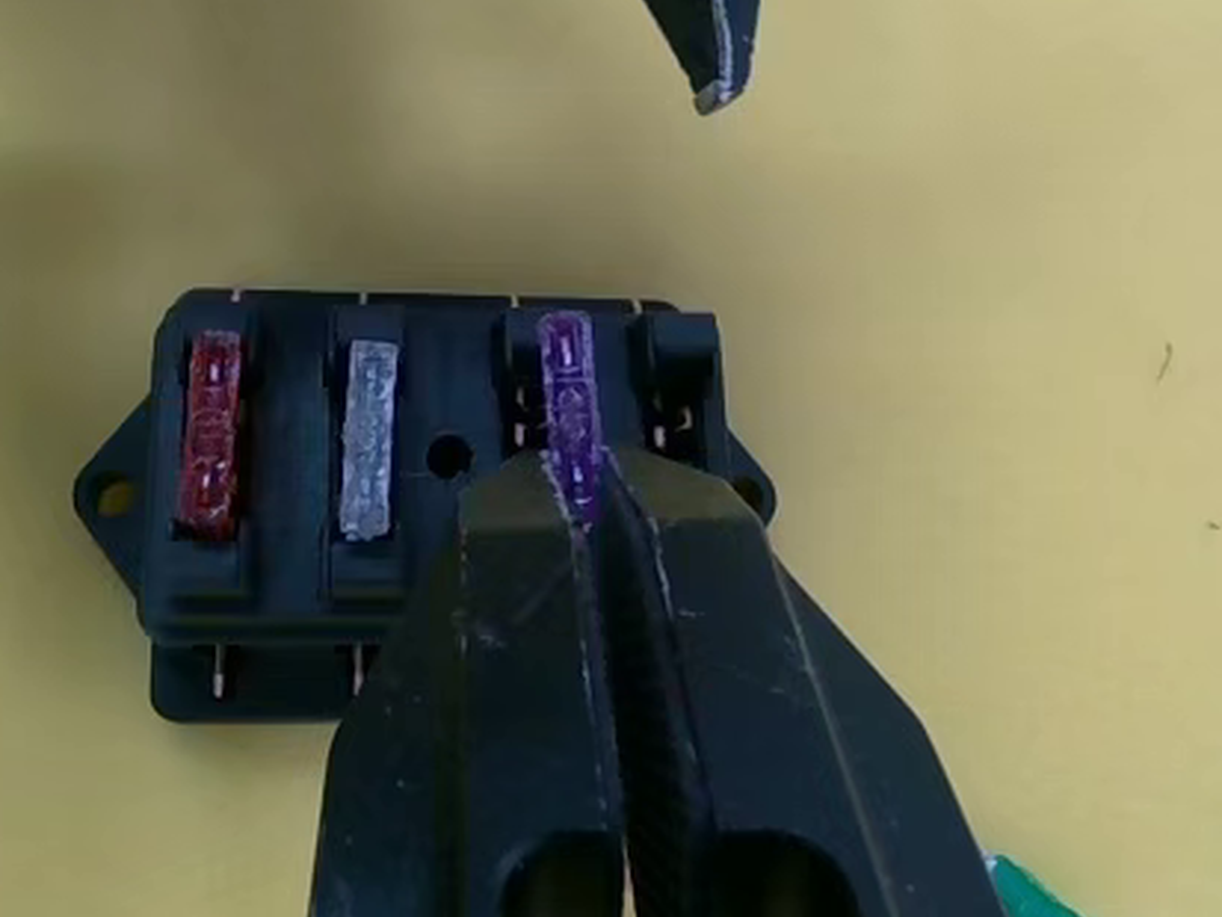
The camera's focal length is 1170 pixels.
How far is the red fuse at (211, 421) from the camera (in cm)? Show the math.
Real size ≈ 2.2 cm
Edge pixels: (204, 539), (218, 333)
Apparent size = √((218 - 204)² + (539 - 333)²) = 206 px
Distance from the camera = focal length · real size / apparent size = 1170 · 2.2 / 206 = 12.5 cm
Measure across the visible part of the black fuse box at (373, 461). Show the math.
Real size ≈ 7.2 cm
Edge pixels: (114, 563), (714, 327)
Apparent size = √((714 - 114)² + (563 - 327)²) = 645 px
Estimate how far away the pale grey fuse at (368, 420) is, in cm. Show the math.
Real size ≈ 2.1 cm
Edge pixels: (364, 540), (372, 342)
Apparent size = √((372 - 364)² + (540 - 342)²) = 198 px
Distance from the camera = focal length · real size / apparent size = 1170 · 2.1 / 198 = 12.4 cm
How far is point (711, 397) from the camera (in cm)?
12.9
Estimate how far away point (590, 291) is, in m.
0.15
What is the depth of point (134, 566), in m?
0.13
